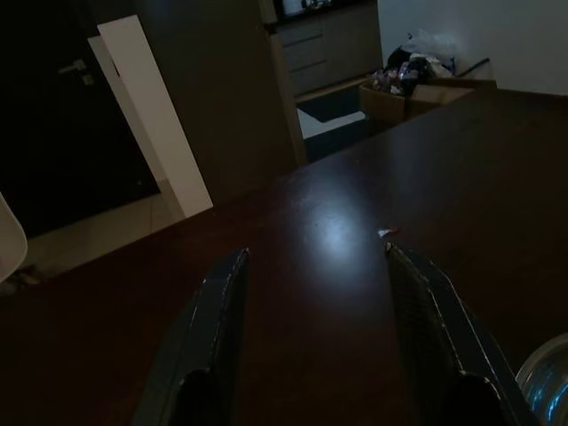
<question>Which is farther away in this picture, pixel column 201, row 367 or pixel column 325, row 356?</question>
<answer>It's pixel column 325, row 356.</answer>
<question>Let me know the depth of pixel column 333, row 380. Measure in cm.</question>
<answer>Somewhere near 26.5 cm.</answer>
<question>How far is pixel column 324, row 202 from where the picture was taken (cm)?</question>
<answer>I'd say 48.0 cm.</answer>
<question>Along the viewing direction, how far away is pixel column 147, row 35 (cm)?</question>
<answer>It's roughly 115.1 cm from the lens.</answer>
